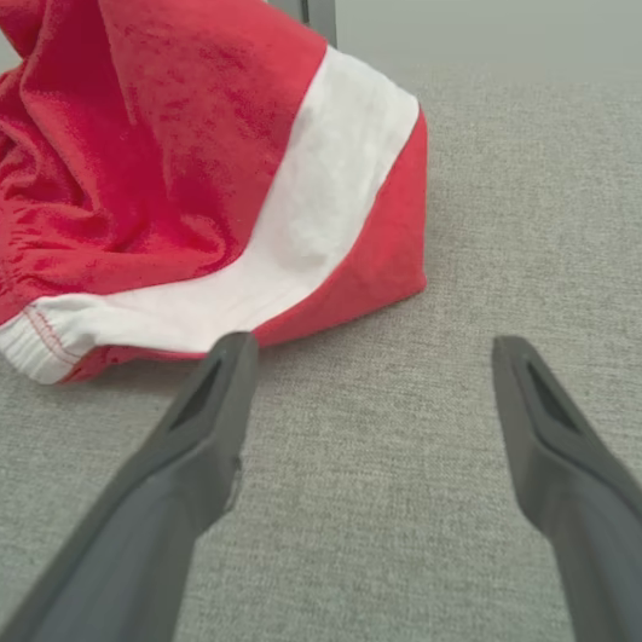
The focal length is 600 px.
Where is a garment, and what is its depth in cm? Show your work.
Location: (177, 169)
Opposite edges: (60, 380), (262, 1)
Apparent span = sqrt((262 - 60)^2 + (380 - 1)^2) = 429 px
True span: about 12.8 cm
Distance = focal length * true span / apparent span = 600 * 12.8 / 429 = 17.9 cm
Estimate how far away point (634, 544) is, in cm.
6.7
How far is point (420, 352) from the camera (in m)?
0.192
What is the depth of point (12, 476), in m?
0.169
